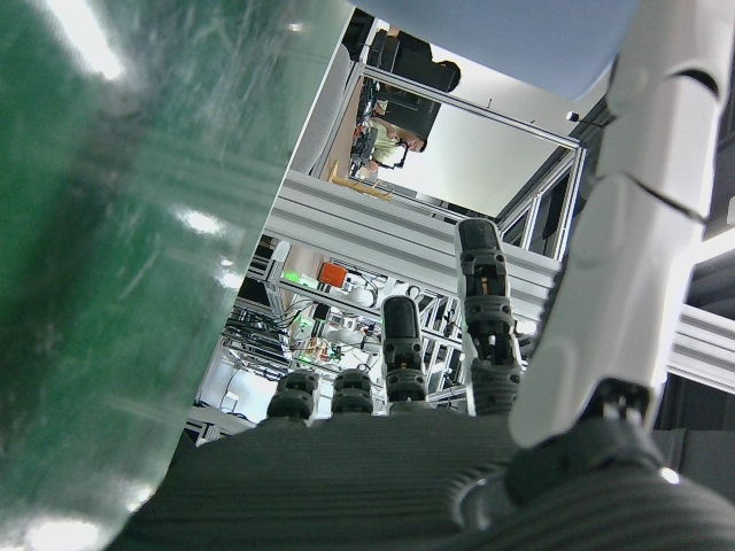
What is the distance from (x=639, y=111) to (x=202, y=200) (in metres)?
0.122

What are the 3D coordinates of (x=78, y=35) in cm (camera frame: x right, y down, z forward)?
(-4.4, -3.7, 8.0)

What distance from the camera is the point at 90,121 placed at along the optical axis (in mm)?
90

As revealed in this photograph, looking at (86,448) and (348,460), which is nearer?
(348,460)

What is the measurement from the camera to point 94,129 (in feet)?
0.303

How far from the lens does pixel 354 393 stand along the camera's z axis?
0.738 ft

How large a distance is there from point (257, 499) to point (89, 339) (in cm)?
6.3

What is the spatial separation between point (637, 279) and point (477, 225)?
0.143m

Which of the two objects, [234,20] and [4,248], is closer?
[4,248]

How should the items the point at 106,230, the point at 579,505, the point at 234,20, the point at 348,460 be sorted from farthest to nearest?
1. the point at 234,20
2. the point at 106,230
3. the point at 348,460
4. the point at 579,505

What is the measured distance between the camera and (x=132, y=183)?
113 mm

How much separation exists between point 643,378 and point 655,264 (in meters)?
0.016

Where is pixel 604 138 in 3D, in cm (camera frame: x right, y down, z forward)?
(3.7, -2.2, 8.5)

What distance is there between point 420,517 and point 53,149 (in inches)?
3.11

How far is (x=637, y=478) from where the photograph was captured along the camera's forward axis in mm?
65

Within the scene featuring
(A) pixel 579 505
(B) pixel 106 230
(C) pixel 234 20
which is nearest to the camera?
(A) pixel 579 505

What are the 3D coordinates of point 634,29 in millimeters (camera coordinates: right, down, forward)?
(43, -41, 87)

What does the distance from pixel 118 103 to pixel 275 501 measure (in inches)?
2.94

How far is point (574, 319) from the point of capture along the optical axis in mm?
75

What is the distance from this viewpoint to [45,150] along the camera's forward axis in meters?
0.082

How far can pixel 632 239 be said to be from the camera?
74mm

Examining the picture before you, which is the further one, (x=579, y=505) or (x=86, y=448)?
(x=86, y=448)

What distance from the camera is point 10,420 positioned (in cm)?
9.9
